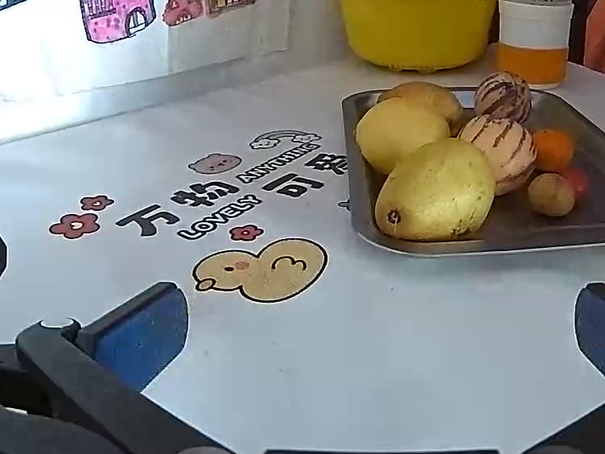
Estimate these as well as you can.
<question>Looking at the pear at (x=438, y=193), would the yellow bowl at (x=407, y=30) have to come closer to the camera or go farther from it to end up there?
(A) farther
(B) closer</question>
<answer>B</answer>
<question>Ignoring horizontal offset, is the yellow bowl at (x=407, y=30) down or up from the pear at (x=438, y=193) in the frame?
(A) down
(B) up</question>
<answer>B</answer>
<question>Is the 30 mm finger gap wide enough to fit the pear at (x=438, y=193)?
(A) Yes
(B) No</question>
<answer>B</answer>
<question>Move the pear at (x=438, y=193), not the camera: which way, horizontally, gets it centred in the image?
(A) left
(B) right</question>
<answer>A</answer>
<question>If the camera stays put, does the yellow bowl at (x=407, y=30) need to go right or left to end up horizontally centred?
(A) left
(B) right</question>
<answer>A</answer>
